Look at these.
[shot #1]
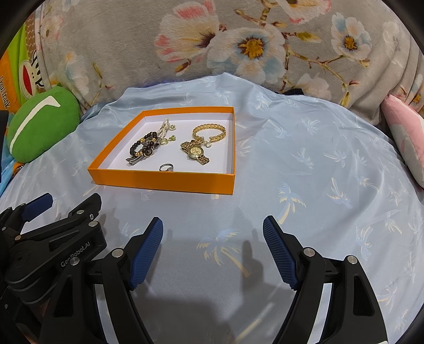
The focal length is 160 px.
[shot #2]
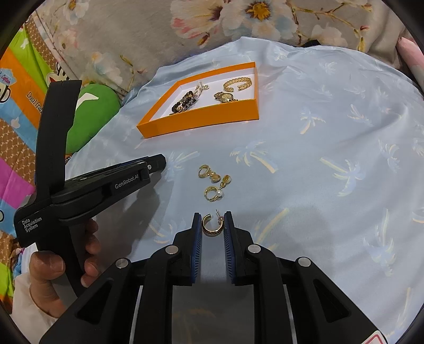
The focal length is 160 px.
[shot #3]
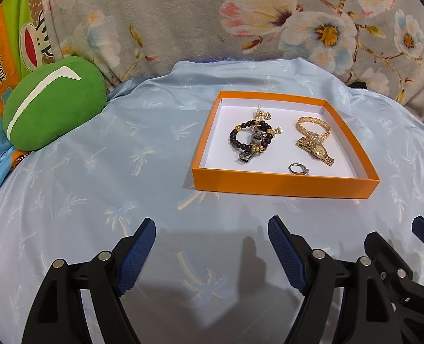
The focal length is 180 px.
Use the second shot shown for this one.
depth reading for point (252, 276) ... 6 centimetres
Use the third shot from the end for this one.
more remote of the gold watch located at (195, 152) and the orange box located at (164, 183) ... the gold watch
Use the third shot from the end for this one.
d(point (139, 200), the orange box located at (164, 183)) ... 4 centimetres
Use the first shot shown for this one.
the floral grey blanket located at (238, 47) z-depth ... 32 centimetres
